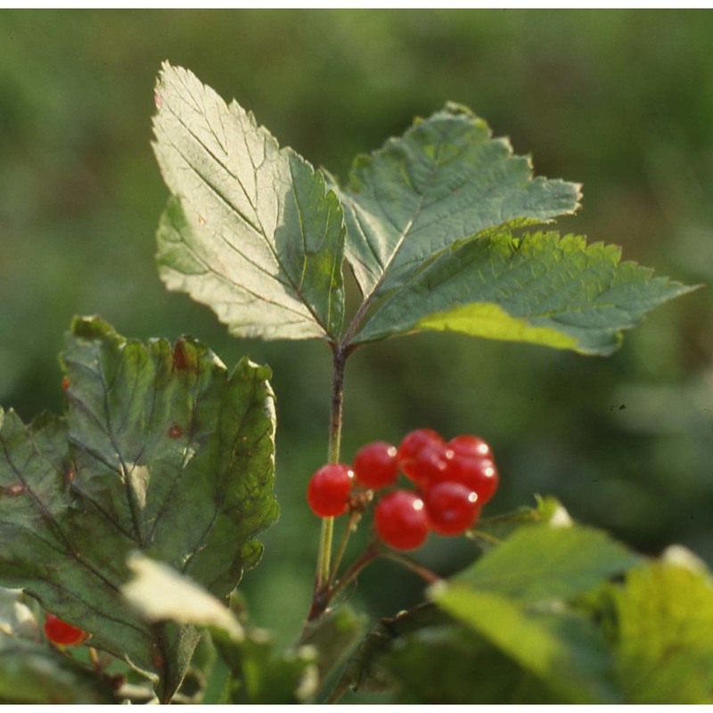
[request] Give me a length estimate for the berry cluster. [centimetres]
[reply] About 3.0 centimetres.
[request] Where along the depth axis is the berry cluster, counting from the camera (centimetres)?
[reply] The depth is 24.8 centimetres.
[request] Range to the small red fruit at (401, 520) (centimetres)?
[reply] Maybe 23.9 centimetres.
